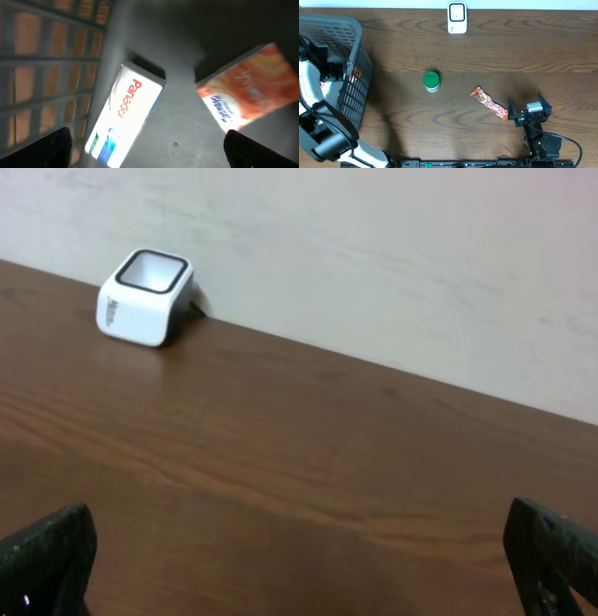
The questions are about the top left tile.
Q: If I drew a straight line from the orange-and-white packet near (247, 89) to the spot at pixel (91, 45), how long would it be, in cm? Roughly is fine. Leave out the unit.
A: 16
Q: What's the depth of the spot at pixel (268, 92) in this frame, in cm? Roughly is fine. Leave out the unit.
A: 12
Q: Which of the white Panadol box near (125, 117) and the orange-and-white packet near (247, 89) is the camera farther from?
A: white Panadol box
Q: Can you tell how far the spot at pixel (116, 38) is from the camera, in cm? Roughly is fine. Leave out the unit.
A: 18
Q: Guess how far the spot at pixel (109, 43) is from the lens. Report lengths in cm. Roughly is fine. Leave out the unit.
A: 18
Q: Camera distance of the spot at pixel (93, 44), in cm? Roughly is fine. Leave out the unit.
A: 16
